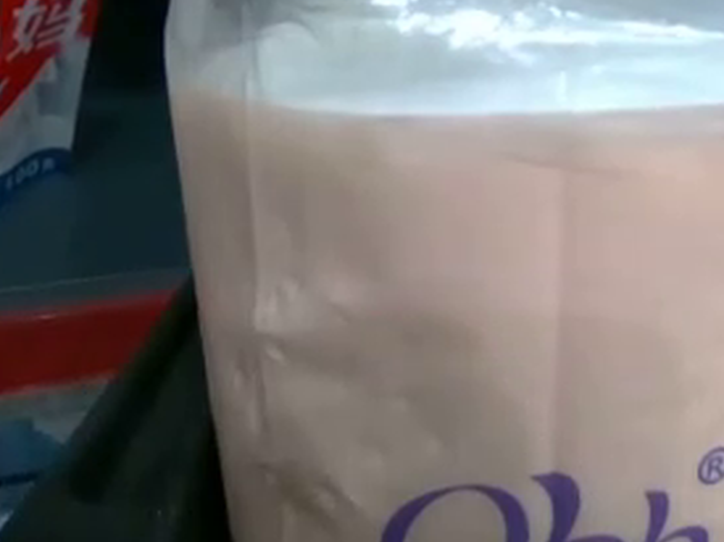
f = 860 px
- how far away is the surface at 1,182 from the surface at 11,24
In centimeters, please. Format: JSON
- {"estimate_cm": 8.2}
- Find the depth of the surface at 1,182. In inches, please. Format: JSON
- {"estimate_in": 15.5}
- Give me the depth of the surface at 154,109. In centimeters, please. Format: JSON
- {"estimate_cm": 46.2}
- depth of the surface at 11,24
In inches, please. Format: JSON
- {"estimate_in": 13.3}
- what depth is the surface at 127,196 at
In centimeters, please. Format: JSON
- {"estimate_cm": 42.3}
